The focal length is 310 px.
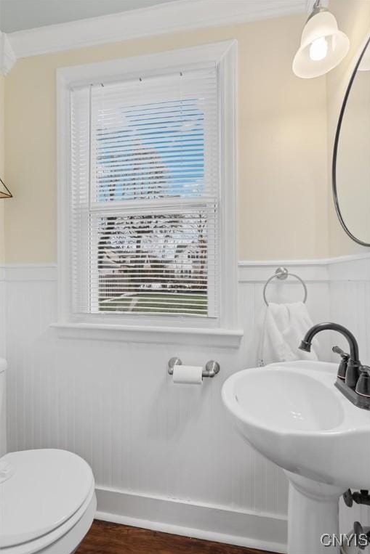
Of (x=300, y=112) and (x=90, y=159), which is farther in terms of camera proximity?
(x=90, y=159)

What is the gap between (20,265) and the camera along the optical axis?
1590 millimetres

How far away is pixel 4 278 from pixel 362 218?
5.33ft

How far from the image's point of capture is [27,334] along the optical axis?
1597mm

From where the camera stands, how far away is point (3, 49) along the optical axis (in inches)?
61.8

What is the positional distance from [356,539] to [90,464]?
1182 millimetres

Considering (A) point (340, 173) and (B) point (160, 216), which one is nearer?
(A) point (340, 173)

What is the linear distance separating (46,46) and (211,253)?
4.34 ft

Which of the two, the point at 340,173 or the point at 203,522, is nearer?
the point at 340,173

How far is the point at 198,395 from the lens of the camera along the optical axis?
1.39 meters

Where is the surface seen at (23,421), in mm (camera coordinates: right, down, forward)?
(-825, 739, 1592)

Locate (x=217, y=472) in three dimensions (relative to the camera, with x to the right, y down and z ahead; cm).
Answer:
(14, 86, 136)

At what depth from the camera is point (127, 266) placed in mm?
1514

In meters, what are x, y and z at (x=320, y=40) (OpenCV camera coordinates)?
(0.44, -0.77, 1.02)

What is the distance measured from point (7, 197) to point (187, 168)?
2.95 ft

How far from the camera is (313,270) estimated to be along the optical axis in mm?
1294

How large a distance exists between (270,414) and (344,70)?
3.94 feet

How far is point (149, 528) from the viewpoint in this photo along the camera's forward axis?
1.39 m

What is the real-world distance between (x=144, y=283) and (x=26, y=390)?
828 mm

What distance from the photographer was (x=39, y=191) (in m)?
1.57

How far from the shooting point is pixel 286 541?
4.24 ft
